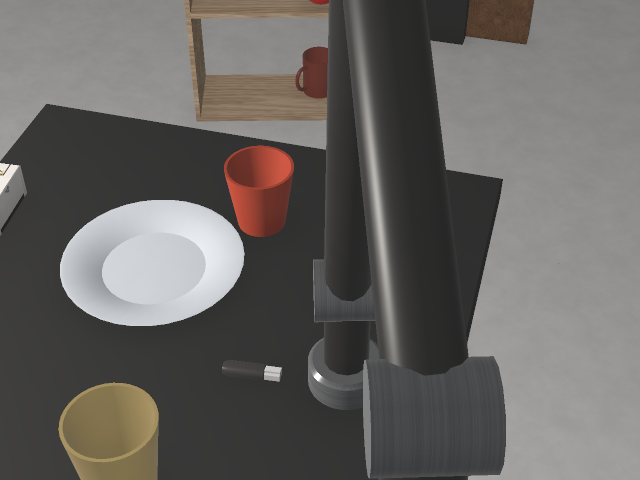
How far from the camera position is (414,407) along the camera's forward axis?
1.463 ft

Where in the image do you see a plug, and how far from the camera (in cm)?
(251, 370), 96.6 cm

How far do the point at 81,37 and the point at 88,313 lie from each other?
2111 mm

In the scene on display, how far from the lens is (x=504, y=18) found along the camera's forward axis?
2897 millimetres

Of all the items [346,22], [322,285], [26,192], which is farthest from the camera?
[26,192]

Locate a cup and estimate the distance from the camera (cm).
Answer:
[263,202], 107.6 cm

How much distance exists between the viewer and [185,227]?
3.670 feet

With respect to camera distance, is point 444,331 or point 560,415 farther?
point 560,415

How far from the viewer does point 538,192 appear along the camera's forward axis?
2459 millimetres

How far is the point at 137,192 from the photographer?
3.854 ft

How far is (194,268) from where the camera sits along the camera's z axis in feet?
3.537

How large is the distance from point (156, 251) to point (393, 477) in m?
0.676

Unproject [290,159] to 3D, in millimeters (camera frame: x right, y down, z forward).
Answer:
(-31, -85, 1097)

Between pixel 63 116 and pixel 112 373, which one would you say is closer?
pixel 112 373

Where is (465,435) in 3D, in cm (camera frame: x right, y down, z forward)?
(6.2, 8.4, 44.5)

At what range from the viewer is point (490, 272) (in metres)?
2.261

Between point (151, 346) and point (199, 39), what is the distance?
176.7 centimetres

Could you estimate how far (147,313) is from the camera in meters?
1.021

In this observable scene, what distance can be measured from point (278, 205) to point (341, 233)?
32.0cm
